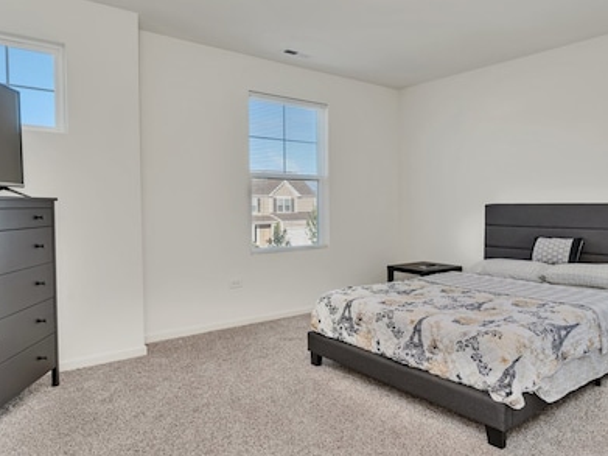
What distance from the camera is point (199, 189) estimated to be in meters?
4.65

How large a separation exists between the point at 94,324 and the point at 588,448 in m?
3.44

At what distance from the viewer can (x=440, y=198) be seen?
18.2 feet

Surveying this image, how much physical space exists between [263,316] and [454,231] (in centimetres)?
238

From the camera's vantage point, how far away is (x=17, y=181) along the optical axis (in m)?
3.28

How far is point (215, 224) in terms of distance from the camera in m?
4.74

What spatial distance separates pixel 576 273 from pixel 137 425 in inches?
129

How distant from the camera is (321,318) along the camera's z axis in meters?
3.52

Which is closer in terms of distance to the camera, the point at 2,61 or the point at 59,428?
the point at 59,428

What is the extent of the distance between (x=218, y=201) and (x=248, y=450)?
2.75 meters

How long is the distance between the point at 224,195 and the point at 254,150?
58 centimetres

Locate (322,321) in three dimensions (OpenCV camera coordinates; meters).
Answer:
(0.15, 0.68, 3.51)

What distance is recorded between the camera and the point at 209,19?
393 centimetres

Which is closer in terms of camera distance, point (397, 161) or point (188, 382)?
point (188, 382)

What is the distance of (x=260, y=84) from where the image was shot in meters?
4.93

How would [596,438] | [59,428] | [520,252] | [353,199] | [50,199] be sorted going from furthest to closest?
[353,199] → [520,252] → [50,199] → [59,428] → [596,438]

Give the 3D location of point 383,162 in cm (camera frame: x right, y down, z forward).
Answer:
(103, -84, 592)

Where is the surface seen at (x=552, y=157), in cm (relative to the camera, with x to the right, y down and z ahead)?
(244, -69, 428)

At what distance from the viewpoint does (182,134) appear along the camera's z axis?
453 centimetres

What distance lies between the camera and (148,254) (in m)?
4.41

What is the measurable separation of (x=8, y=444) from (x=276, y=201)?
10.1ft

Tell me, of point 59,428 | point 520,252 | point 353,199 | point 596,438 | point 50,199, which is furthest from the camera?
point 353,199

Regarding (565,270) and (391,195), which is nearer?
(565,270)
